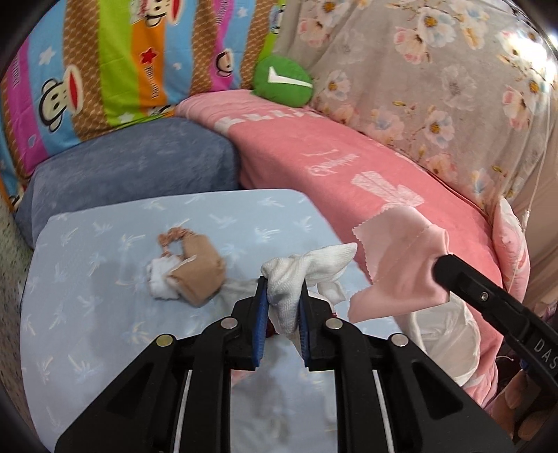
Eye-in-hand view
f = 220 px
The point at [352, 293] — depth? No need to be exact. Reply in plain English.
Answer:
The distance between the camera and the point at [352, 293] comes out to 35 centimetres.
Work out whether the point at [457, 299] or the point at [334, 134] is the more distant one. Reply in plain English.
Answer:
Between the point at [457, 299] and the point at [334, 134], the object deeper in the scene is the point at [334, 134].
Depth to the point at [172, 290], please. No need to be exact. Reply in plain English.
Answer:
The point at [172, 290] lies at roughly 25 centimetres from the camera.
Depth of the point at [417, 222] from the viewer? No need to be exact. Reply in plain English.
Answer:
From the viewpoint of this photo, the point at [417, 222] is 12 centimetres away.
